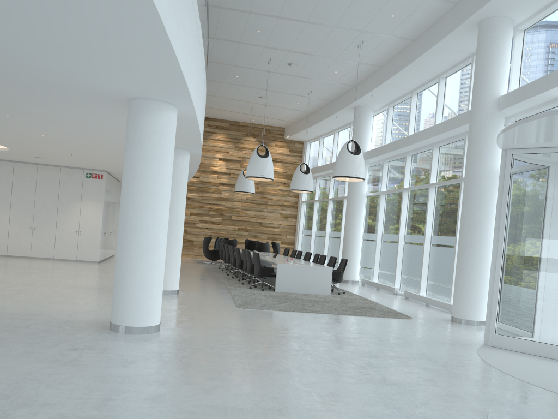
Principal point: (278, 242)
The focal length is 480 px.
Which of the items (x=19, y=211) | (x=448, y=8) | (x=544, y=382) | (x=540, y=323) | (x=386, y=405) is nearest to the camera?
(x=386, y=405)

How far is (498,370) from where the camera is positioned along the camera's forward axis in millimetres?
6130

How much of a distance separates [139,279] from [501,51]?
26.9ft

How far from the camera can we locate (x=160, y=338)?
628 cm

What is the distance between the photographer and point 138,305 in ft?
20.9

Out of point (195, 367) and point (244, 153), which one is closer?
point (195, 367)

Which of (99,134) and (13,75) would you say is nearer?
(13,75)

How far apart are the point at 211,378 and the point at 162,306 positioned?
13.7ft

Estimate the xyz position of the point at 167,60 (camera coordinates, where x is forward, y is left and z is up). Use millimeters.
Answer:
(4805, 1114, 1809)

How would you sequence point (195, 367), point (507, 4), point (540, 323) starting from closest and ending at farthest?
point (195, 367)
point (540, 323)
point (507, 4)

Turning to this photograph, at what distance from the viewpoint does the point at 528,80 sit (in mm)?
9616

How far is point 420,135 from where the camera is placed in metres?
13.0

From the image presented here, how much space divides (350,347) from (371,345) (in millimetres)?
407

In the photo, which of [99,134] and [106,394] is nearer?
[106,394]

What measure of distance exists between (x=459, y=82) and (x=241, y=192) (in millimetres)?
10106

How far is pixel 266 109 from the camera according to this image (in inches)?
805

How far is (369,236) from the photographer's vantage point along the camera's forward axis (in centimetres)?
1719

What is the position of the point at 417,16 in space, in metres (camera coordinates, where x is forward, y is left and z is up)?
(11.03, -3.17, 5.16)

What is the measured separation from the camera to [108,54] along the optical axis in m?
4.76

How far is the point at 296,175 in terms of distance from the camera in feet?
56.7

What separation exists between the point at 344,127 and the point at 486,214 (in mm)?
11184

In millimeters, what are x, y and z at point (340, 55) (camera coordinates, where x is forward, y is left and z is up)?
(13749, -1760, 5333)

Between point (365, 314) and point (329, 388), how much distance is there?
17.0 feet
